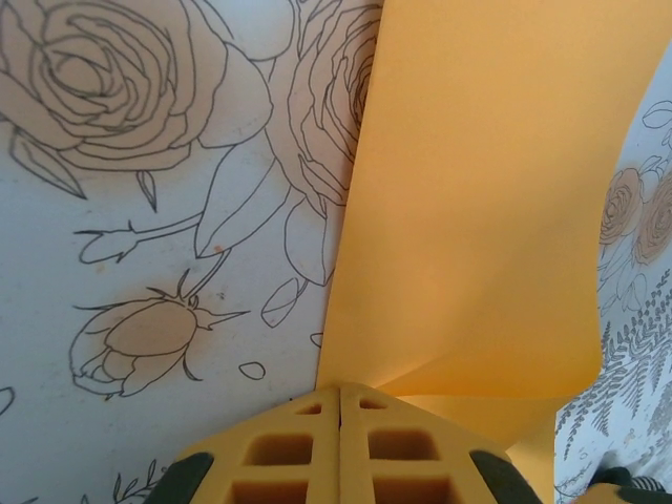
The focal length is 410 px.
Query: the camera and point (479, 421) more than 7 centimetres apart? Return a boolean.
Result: true
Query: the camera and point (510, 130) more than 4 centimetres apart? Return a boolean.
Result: true
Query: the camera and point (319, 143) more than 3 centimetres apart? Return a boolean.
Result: true
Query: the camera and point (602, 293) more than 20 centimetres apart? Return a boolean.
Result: false
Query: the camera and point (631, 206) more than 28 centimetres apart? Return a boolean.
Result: false
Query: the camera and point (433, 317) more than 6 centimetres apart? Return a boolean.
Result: true
